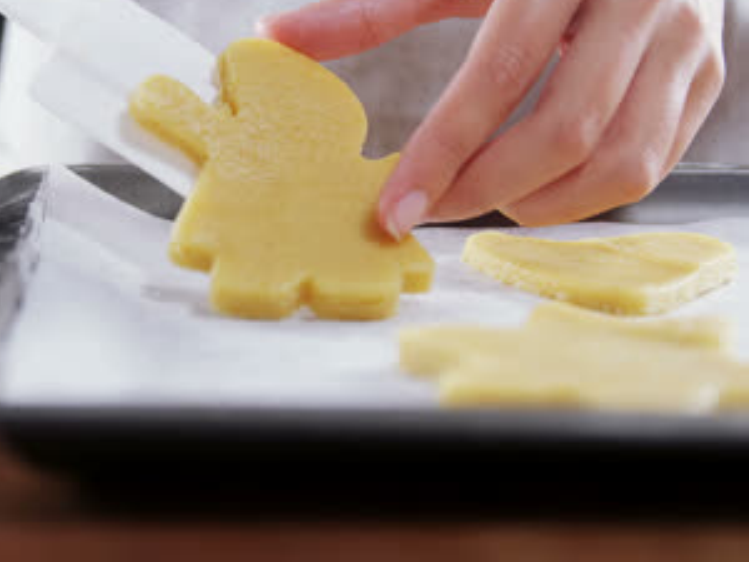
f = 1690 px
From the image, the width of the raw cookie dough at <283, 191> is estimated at 7.4cm.
